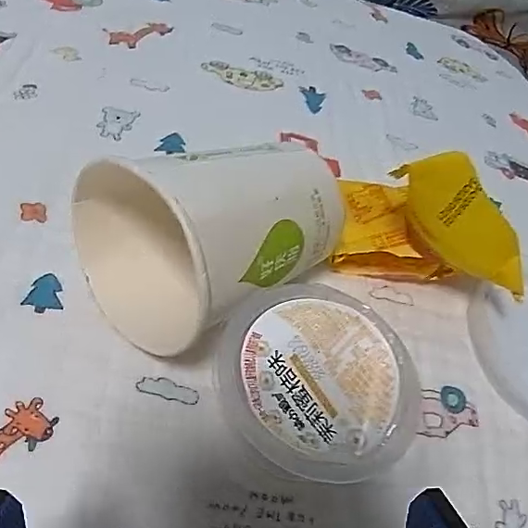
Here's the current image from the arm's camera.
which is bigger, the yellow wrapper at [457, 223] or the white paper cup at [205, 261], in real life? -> the white paper cup
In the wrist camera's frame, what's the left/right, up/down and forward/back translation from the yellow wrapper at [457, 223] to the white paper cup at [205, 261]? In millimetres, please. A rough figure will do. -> left 100 mm / down 25 mm / back 47 mm
